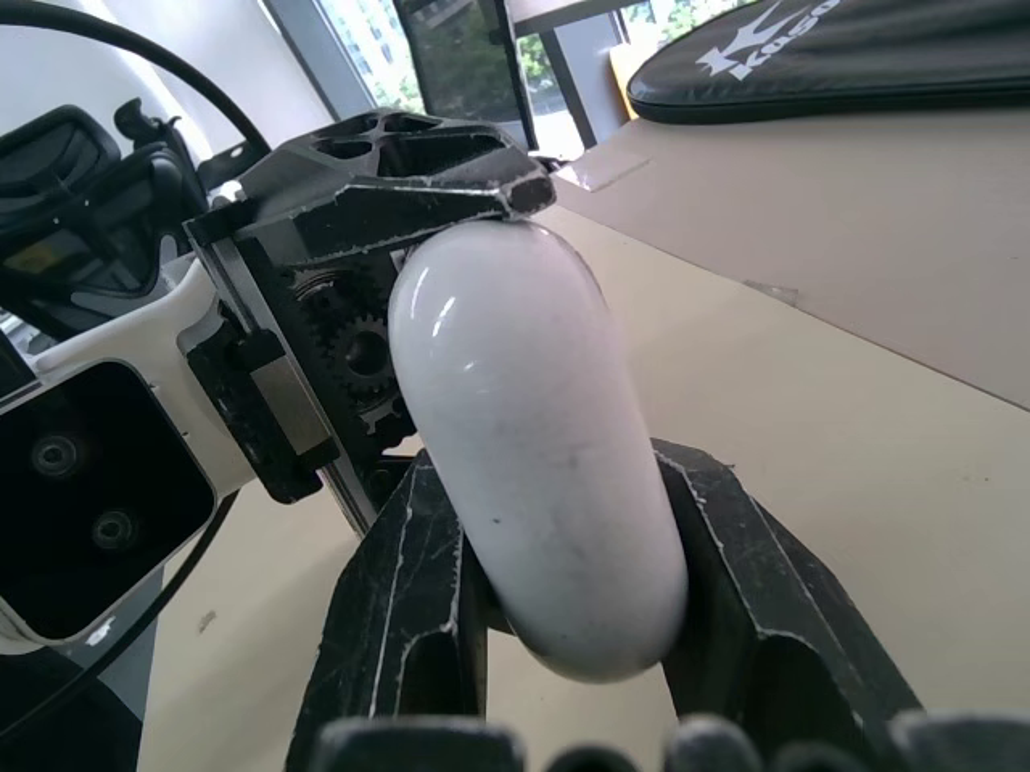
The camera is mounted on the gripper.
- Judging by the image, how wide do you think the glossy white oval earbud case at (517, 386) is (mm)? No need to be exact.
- 22 mm or so.
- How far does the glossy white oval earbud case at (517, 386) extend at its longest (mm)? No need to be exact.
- I make the glossy white oval earbud case at (517, 386) about 51 mm.
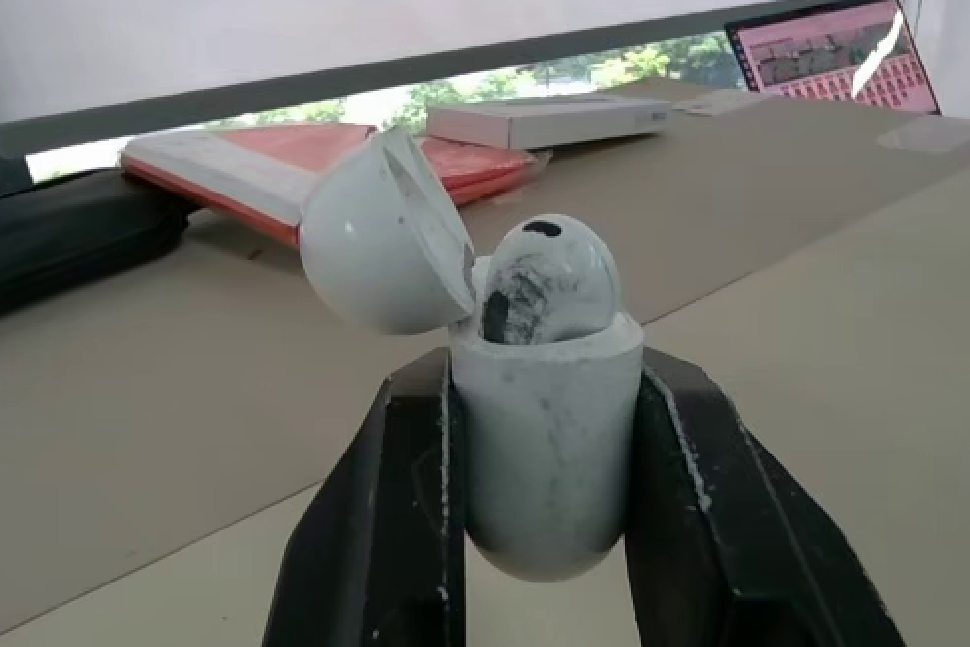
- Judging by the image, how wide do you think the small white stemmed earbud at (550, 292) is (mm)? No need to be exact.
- 14 mm or so.
